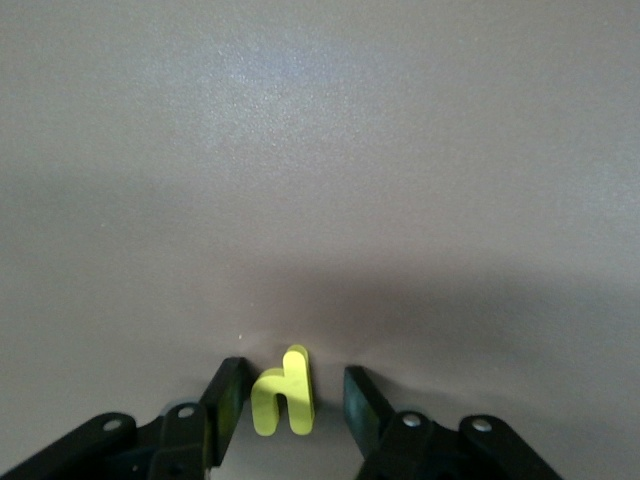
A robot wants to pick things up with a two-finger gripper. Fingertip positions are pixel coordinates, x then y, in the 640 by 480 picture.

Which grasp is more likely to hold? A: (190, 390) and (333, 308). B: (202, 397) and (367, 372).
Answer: B

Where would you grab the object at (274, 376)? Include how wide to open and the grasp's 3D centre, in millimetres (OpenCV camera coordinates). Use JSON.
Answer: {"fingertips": [[230, 385], [341, 387]], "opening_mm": 45, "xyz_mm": [-15, 57, 153]}

